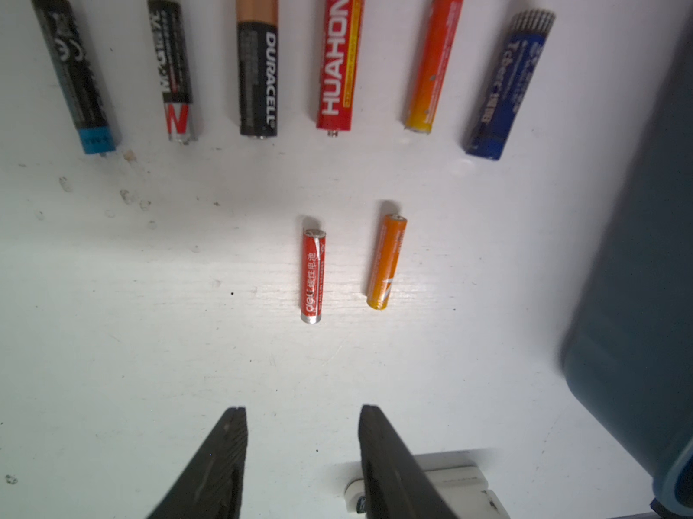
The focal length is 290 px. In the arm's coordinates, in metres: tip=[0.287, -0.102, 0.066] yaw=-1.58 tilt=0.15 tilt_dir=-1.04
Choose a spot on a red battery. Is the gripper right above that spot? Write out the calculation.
Red battery: pixel (313, 275)
Where the gripper would land: (292, 316)
Offset right in the image: about 0.010 m
Offset up in the image: about 0.025 m
Image right, in the arm's axes = (cos(yaw), sin(yaw)) = (cos(-1.58), sin(-1.58)) = (-0.009, -1.000)
Image up, in the arm's axes = (-sin(yaw), cos(yaw)) = (1.000, -0.009)
Move = offset right * image right + offset up * image up = 0.010 * (-0.009, -1.000) + 0.025 * (1.000, -0.009) = (0.025, -0.010) m
Goal = tip + move = (0.287, -0.102) + (0.025, -0.010) = (0.312, -0.112) m
Length of the move = sqrt(0.025^2 + (-0.010)^2) = 0.027 m
Lined up (within 0.02 m)? 0.027 >= 0.02, so no
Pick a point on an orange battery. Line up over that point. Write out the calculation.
Orange battery: pixel (386, 262)
Where the gripper would land: (292, 316)
Offset right in the image: about 0.043 m
Offset up in the image: about 0.029 m
Image right, in the arm's axes = (cos(yaw), sin(yaw)) = (cos(-1.58), sin(-1.58)) = (-0.009, -1.000)
Image up, in the arm's axes = (-sin(yaw), cos(yaw)) = (1.000, -0.009)
Move = offset right * image right + offset up * image up = 0.043 * (-0.009, -1.000) + 0.029 * (1.000, -0.009) = (0.029, -0.043) m
Goal = tip + move = (0.287, -0.102) + (0.029, -0.043) = (0.316, -0.145) m
Length of the move = sqrt(0.029^2 + (-0.043)^2) = 0.052 m
Already lined up (within 0.02 m)? 0.052 >= 0.02, so no
